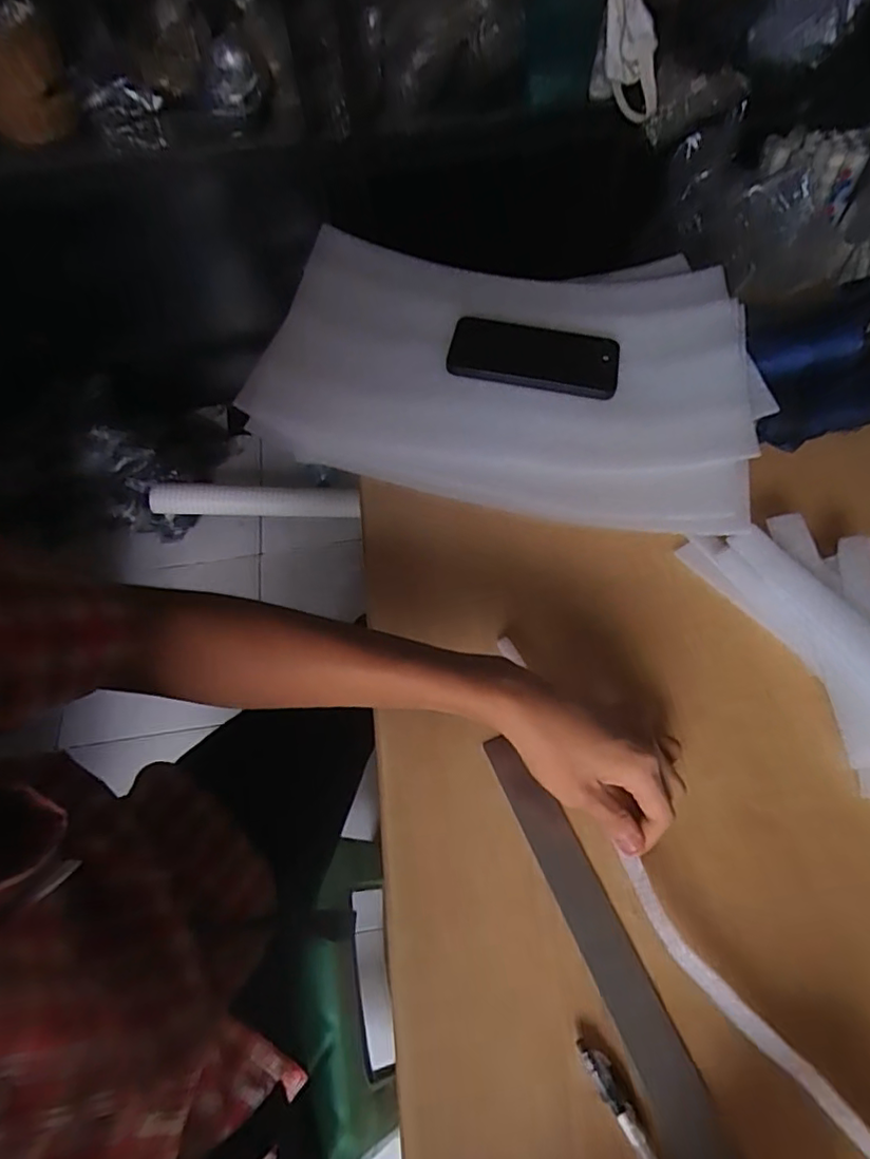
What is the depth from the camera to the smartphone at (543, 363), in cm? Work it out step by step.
Edges: (449, 344), (619, 371)
Real span parallel to the image plane ≈ 15.9 cm
Span in the image = sqrt((619 - 449)^2 + (371 - 344)^2) = 172 px
Focal length ≈ 620 px
Depth = focal length * real span / span in the image = 620 * 15.9 / 172 = 57.3 cm
